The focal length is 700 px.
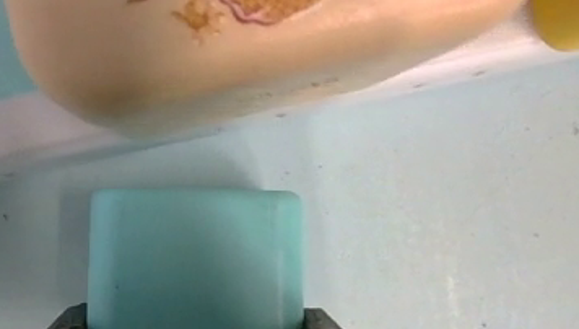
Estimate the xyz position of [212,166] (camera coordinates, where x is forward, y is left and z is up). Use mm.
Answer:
(158, 18, -1)

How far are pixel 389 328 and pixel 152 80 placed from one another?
4.30 inches

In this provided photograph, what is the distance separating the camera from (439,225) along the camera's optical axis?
0.543 ft

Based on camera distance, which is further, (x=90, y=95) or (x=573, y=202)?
(x=573, y=202)

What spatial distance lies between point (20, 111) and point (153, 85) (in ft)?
0.205

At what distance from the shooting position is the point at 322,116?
0.162m

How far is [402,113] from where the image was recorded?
16.5 centimetres

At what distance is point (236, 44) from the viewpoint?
7.1 centimetres

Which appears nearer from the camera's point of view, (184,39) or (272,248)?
(184,39)

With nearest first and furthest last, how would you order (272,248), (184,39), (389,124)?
(184,39), (272,248), (389,124)

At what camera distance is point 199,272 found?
129mm

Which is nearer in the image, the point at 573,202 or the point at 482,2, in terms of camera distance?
the point at 482,2

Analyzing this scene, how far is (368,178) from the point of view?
163 mm

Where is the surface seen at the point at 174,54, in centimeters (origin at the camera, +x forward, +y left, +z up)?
(7.0, 1.2, 1.1)

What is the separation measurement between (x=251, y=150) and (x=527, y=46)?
0.060 metres

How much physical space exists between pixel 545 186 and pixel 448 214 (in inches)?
0.94

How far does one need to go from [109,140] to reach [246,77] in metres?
0.062

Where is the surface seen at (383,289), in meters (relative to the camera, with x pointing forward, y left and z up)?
(0.163, -0.021, -0.029)

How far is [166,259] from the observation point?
0.421 feet

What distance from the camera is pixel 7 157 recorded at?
0.123 m

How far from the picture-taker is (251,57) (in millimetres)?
72

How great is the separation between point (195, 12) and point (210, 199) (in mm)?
65

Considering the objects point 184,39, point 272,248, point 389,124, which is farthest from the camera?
point 389,124
